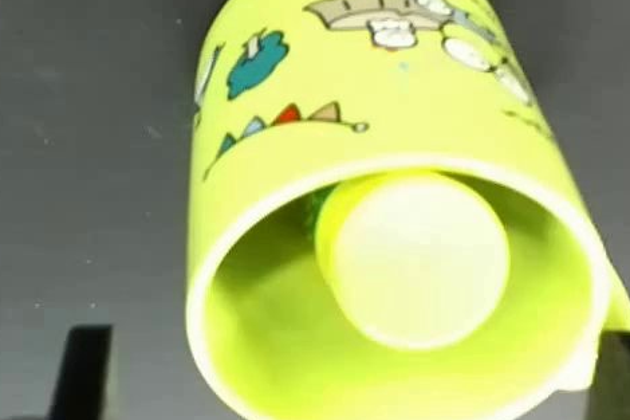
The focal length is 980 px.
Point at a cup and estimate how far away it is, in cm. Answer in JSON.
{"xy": [408, 293], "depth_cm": 17.4}
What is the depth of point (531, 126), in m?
0.202
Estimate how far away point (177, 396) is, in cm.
37.6
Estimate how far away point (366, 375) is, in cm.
24.0
